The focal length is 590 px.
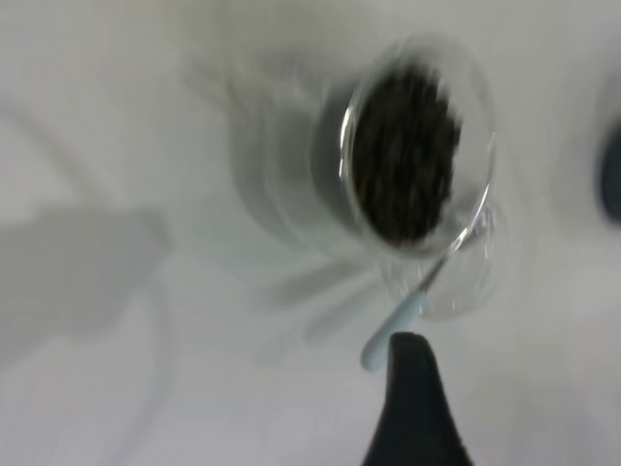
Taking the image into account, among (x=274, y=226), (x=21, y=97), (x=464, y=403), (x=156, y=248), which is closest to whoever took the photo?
(x=21, y=97)

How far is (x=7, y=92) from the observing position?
236 mm

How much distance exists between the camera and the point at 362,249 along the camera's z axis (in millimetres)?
345

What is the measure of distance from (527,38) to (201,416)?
31.6 cm

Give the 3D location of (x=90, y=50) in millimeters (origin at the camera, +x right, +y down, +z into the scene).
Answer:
(-94, -79, 251)

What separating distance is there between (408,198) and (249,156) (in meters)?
0.09

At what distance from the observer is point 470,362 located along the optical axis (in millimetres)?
407

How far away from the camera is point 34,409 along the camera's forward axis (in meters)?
0.26

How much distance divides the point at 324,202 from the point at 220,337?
90mm

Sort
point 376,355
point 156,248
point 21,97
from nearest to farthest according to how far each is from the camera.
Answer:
point 21,97 → point 156,248 → point 376,355

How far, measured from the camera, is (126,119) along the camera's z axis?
0.862 feet

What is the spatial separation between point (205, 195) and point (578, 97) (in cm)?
30.0

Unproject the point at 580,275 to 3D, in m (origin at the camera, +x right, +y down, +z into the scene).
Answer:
(0.204, 0.027, 0.465)

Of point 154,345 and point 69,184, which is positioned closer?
point 69,184

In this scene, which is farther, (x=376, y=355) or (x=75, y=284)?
(x=376, y=355)

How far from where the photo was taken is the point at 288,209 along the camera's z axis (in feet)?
1.03

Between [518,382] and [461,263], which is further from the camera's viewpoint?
[518,382]

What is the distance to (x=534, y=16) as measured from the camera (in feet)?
1.32

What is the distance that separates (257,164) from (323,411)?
8.57 inches

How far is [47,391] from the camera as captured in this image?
0.26m

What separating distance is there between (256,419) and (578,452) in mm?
309

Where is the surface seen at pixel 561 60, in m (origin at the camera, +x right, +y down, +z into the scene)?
(0.172, -0.127, 0.424)

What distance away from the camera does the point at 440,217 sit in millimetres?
274
